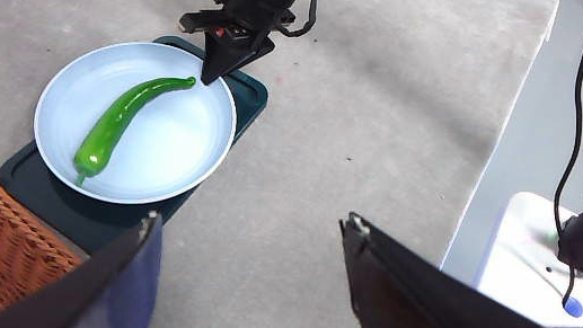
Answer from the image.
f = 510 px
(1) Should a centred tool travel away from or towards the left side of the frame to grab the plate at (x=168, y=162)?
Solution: towards
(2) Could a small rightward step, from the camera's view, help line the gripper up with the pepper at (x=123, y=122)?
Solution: no
